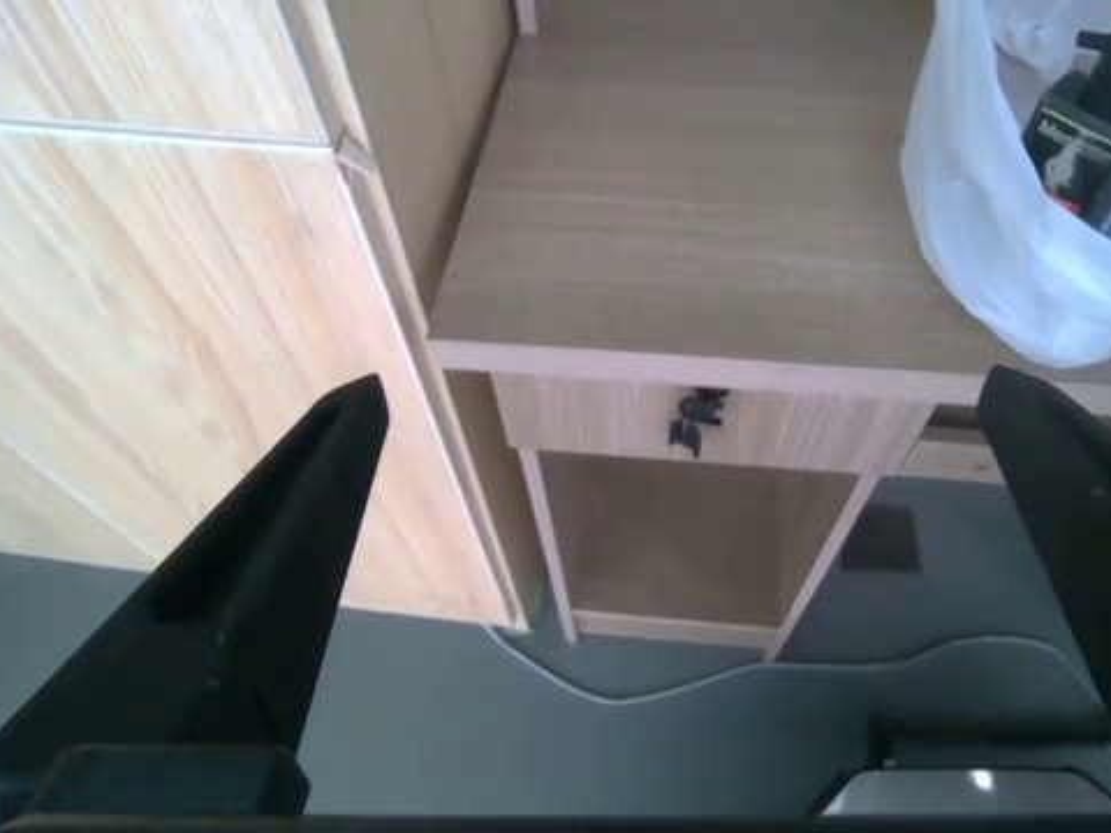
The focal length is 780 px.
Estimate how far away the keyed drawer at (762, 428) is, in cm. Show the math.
Real size ≈ 27.4 cm
Opposite edges: (503, 413), (912, 438)
Size in pixels = √((912 - 503)² + (438 - 413)²) = 410 px
Distance from the camera = focal length · real size / size in pixels = 780 · 27.4 / 410 = 52.1 cm
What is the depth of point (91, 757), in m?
0.064
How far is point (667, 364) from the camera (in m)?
0.442
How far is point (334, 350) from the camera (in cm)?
51.8
